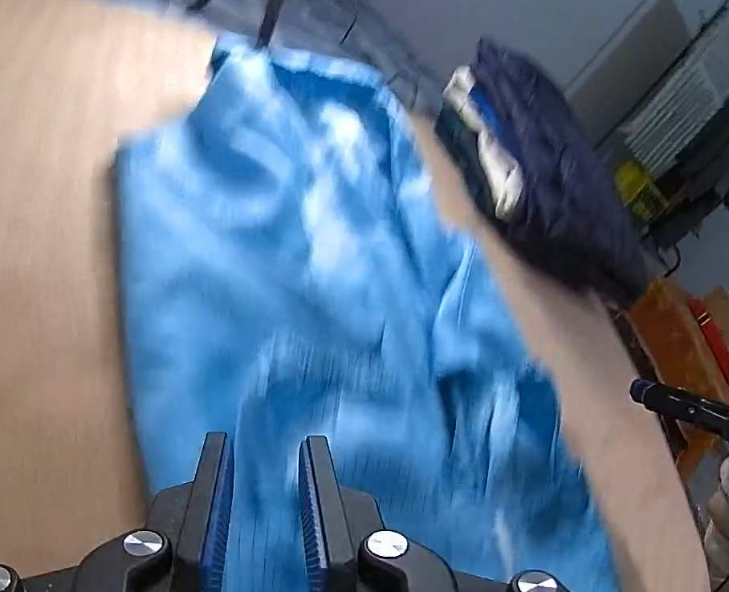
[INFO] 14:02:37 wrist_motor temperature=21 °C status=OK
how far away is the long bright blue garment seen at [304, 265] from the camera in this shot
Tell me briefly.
About 29.9 cm from the camera.
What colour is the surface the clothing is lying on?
The surface is tan.
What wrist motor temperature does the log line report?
21 °C
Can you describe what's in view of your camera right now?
A shiny piece of clothing is spread out on a flat tan surface in front of my two dark gripper fingers. Beyond it to the right is a stack of folded fabric items, with a dark quilted one among them. The view is tilted and a bit blurry, with assorted clutter along the right side.
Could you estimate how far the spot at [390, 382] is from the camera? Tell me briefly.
Maybe 28.2 cm.
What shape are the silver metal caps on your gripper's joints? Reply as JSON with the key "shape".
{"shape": "round"}
